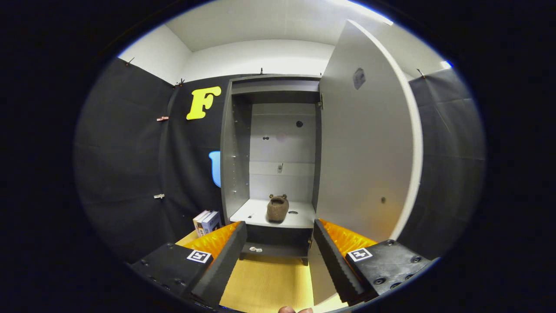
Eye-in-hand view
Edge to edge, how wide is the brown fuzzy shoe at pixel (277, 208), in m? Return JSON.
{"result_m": 0.084}
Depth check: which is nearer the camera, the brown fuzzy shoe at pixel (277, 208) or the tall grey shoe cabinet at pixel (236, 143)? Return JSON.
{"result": "brown fuzzy shoe"}
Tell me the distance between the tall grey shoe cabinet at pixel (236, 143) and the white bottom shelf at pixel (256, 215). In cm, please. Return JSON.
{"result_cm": 35.5}
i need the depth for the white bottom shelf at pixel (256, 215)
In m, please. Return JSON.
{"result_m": 0.549}
